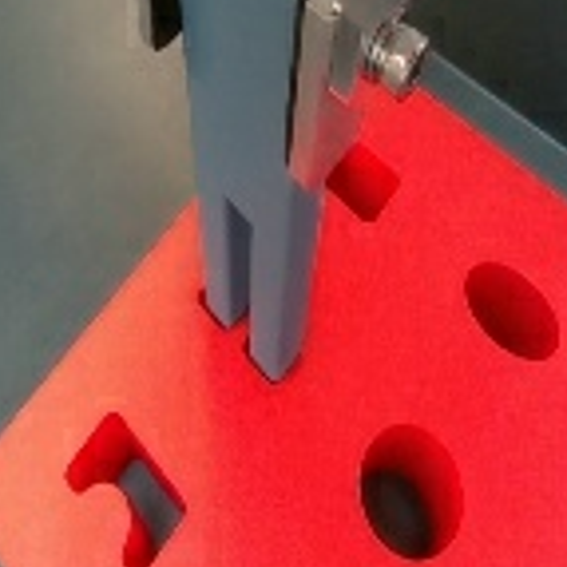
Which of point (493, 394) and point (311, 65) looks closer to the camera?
point (311, 65)

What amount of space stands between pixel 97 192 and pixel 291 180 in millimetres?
202

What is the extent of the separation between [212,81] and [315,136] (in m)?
0.037

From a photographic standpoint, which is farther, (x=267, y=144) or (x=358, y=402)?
(x=358, y=402)

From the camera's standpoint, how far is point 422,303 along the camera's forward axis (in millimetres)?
251

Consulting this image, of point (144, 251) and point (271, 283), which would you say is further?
point (144, 251)

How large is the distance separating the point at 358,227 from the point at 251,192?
0.348 feet

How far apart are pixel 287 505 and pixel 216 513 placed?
25mm

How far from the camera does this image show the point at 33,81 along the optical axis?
13.49 inches

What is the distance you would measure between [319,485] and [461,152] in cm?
12.6

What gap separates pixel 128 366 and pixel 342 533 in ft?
0.296

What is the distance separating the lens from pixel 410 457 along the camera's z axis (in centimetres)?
25.1

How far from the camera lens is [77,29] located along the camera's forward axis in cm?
35.6

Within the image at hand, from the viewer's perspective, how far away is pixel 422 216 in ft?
0.868

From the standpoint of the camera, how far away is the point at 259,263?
182 millimetres

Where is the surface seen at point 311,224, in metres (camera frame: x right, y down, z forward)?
(0.007, -0.012, 0.165)

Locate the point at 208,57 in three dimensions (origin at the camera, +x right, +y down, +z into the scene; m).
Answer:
(-0.018, -0.041, 0.144)

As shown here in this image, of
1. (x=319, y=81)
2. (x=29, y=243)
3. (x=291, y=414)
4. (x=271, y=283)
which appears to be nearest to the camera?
(x=319, y=81)

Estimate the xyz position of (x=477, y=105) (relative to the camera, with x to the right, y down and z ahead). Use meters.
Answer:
(0.105, -0.073, 0.344)

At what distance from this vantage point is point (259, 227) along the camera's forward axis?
170 millimetres

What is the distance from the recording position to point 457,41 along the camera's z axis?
1.123ft

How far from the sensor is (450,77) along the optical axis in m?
0.350

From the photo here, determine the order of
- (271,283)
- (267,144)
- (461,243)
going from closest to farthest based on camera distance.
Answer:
(267,144)
(271,283)
(461,243)
